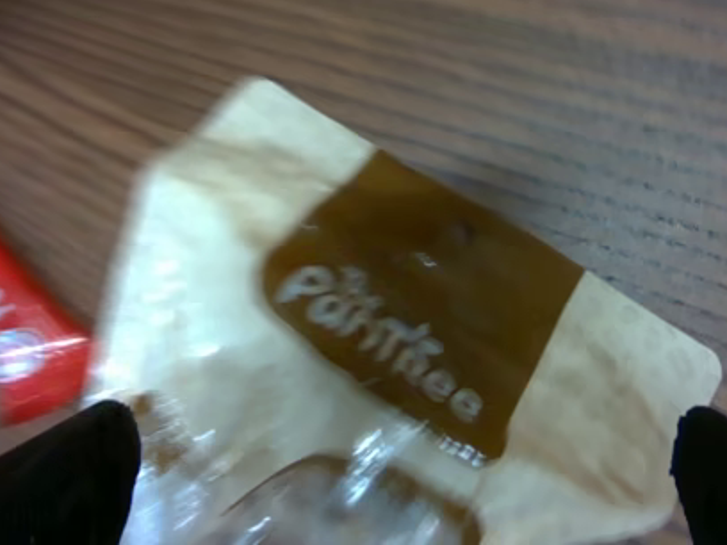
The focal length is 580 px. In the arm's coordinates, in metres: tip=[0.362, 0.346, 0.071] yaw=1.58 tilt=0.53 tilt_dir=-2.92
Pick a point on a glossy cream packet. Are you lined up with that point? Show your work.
Glossy cream packet: at (464, 341)
Spot straight below the gripper: (433, 383)
Error right in the image: about 0.007 m
Error up in the image: about 0.009 m
Image right, in the arm's axes = (cos(yaw), sin(yaw)) = (cos(1.58), sin(1.58)) = (-0.009, 1.000)
Image up, in the arm's axes = (-sin(yaw), cos(yaw)) = (-1.000, -0.009)
Move = error right * image right + error up * image up = 0.007 * (-0.009, 1.000) + 0.009 * (-1.000, -0.009) = (-0.009, 0.007) m
Target = tip + move = (0.362, 0.346) + (-0.009, 0.007) = (0.353, 0.353) m
Distance to move = sqrt((-0.009)^2 + 0.007^2) = 0.011 m
Lined up (within 0.02 m)? 0.011 < 0.02, so yes
